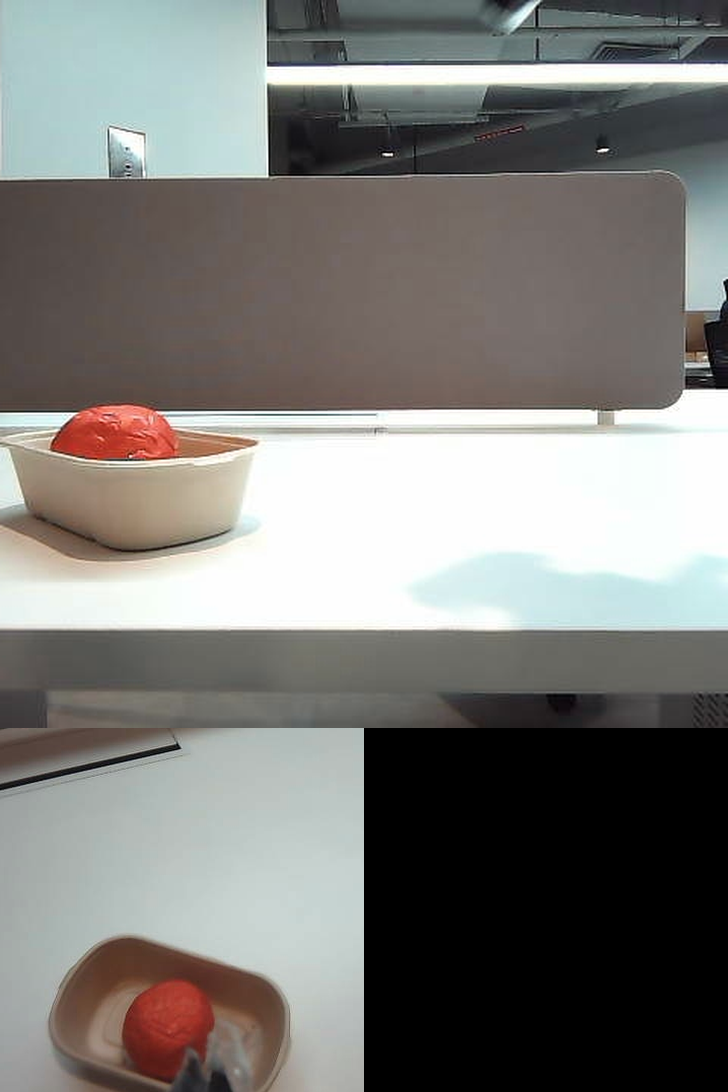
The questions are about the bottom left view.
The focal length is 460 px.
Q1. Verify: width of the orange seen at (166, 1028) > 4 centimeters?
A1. Yes

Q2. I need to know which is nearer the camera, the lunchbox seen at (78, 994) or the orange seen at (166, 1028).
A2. The orange

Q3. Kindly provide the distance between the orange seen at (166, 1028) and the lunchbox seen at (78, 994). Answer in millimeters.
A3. Roughly 103 millimeters

